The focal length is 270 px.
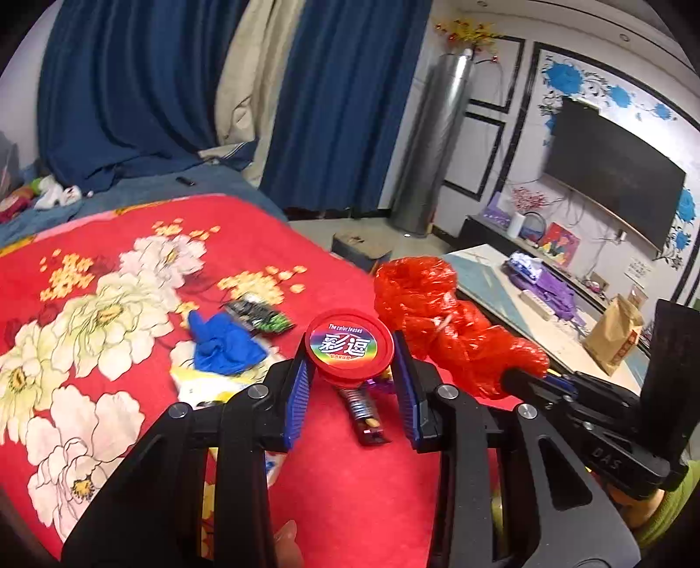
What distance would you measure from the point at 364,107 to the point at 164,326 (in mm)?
2076

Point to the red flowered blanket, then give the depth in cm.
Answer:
(131, 245), 32.0 cm

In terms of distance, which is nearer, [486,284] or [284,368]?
[284,368]

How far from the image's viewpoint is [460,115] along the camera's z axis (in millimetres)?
1928

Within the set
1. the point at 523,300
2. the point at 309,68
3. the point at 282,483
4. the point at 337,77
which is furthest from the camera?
the point at 337,77

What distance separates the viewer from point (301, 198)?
1.952 m

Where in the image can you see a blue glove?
[223, 341]

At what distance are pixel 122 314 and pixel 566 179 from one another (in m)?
2.442

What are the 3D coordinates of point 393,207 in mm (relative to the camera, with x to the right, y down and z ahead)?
(430, -709, 2611)

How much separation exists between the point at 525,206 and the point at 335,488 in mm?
2305

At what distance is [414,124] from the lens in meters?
2.181

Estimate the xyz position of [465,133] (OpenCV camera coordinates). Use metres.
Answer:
(1.083, -1.362, 2.104)

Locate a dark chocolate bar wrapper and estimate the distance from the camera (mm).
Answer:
(363, 411), 207 mm

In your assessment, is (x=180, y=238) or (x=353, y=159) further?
(x=353, y=159)

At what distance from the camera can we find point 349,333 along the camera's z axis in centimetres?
11.2

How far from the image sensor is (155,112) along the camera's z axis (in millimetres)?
970

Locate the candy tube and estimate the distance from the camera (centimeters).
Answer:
(349, 345), 10.7 centimeters

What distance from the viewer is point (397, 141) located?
2.221 meters

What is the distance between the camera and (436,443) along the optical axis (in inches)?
2.68

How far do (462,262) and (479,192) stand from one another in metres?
1.547

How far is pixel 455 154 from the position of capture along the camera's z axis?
2.243m
